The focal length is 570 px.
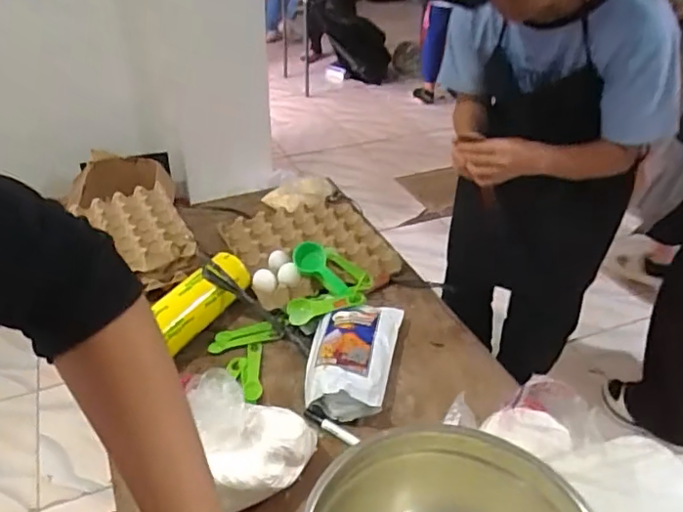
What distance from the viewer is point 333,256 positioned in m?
1.121

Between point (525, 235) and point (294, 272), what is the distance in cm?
58.7

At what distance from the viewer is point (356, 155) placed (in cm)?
283.0

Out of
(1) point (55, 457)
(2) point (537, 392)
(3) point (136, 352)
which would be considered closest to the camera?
(3) point (136, 352)

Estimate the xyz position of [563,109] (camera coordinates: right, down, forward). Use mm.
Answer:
(424, -280, 1135)

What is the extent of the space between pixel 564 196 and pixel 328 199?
0.495 meters

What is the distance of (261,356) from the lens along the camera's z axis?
3.131 ft

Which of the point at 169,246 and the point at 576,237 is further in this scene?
the point at 576,237

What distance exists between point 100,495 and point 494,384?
0.998 m

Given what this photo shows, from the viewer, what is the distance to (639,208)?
6.993 ft

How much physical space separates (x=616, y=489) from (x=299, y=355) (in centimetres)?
48.1

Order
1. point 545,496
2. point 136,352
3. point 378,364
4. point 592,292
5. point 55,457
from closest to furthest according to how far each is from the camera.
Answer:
point 136,352 < point 545,496 < point 378,364 < point 55,457 < point 592,292

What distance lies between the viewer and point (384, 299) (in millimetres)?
1079

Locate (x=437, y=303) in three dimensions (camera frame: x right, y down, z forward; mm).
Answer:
(176, 88, 1080)

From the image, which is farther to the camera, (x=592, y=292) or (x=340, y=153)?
(x=340, y=153)

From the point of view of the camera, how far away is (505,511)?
0.544 meters

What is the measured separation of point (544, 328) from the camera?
151.8 cm

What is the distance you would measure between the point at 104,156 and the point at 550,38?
1.349 meters

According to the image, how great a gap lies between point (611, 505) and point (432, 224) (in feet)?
5.498

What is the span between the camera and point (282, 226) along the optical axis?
1.193 meters

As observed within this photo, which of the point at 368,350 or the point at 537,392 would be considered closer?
the point at 537,392

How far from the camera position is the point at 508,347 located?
1558 mm

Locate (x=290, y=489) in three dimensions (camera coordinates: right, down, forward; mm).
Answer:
(-66, 299, 735)
